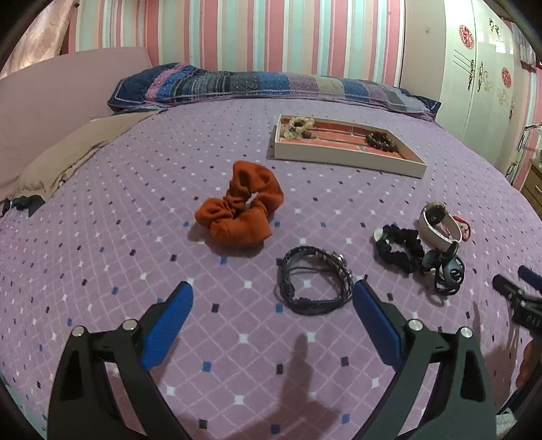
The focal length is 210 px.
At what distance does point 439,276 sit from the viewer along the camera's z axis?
160 mm

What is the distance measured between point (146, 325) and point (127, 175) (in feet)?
1.259

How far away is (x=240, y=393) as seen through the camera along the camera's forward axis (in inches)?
4.41

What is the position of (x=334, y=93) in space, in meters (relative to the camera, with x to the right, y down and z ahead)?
(0.358, -0.739, 0.994)

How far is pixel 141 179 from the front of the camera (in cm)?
32.6

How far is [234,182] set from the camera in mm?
216

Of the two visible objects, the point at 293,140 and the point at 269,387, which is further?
the point at 293,140

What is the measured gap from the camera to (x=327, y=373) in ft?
0.409

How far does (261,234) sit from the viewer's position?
190 mm

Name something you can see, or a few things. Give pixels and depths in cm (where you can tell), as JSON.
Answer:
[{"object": "black scrunchie", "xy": [399, 248]}, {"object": "brick-patterned tray", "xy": [342, 157], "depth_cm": 36.5}, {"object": "dark hair clip", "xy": [447, 271], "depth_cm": 14.9}, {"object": "black cord bracelet", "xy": [313, 280]}, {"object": "white band", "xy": [439, 228]}, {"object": "brown bead bracelet", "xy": [379, 140]}]

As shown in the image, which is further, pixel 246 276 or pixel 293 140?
pixel 293 140

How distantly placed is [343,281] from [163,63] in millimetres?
2059

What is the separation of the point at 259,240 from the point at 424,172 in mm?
403

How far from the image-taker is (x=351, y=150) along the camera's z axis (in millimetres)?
354

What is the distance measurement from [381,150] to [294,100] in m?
0.654

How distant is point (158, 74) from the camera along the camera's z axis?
99.2 cm

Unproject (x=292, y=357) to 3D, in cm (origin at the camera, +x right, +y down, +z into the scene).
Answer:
(1.6, 10.3, 13.3)

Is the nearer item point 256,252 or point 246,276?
point 246,276
